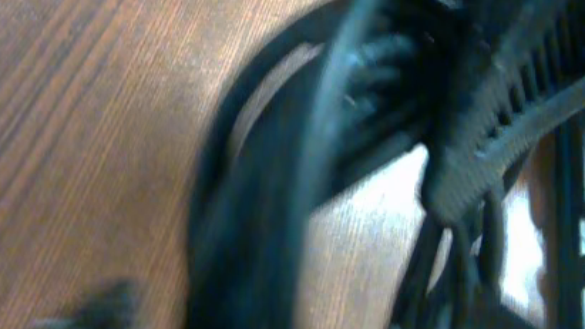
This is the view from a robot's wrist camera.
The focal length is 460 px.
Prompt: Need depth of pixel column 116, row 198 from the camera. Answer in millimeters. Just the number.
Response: 239

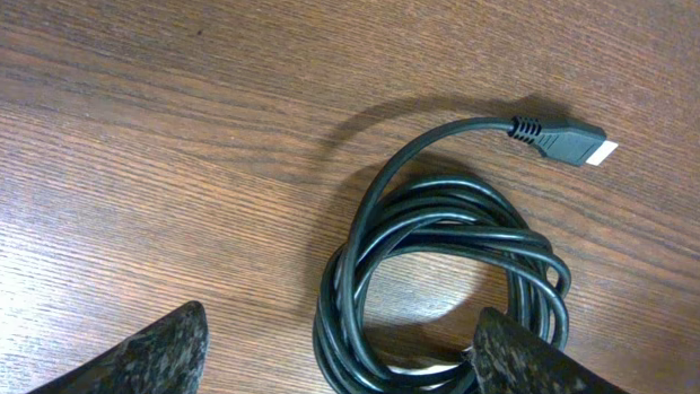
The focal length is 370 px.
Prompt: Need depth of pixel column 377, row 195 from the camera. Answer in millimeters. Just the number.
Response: 149

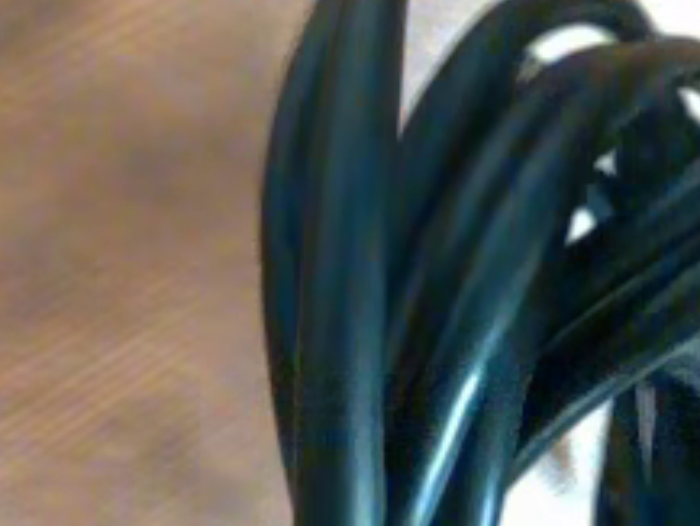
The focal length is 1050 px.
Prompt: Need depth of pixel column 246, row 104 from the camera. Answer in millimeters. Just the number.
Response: 208

